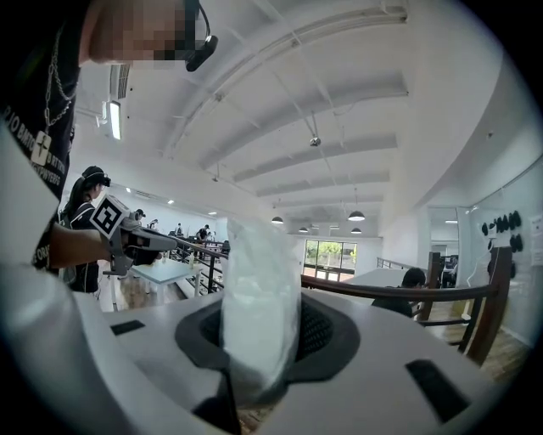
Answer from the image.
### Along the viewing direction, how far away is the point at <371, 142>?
7.4 feet

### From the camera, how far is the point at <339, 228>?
19.8 feet

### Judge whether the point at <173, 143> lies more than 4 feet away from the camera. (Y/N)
Y

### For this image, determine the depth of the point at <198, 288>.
4.9 feet

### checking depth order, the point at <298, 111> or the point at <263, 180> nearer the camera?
The point at <298, 111>

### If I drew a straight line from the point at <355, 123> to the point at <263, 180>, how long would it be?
11.4 feet

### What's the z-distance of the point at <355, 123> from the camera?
6.3 feet

